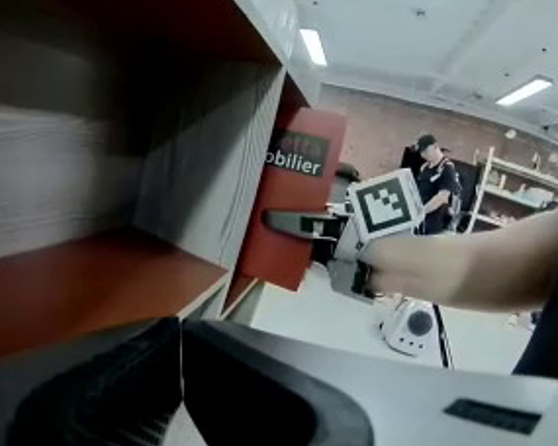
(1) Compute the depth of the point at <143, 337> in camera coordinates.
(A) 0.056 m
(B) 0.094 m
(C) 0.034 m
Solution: (B)
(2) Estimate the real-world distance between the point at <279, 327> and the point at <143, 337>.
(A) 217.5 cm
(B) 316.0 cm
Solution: (A)
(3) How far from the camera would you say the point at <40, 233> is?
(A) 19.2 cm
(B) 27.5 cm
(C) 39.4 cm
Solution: (A)
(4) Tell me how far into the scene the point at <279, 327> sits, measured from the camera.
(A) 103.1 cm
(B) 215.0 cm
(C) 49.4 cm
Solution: (B)
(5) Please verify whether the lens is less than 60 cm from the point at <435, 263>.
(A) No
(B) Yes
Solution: (B)
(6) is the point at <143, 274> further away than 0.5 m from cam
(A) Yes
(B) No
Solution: (B)
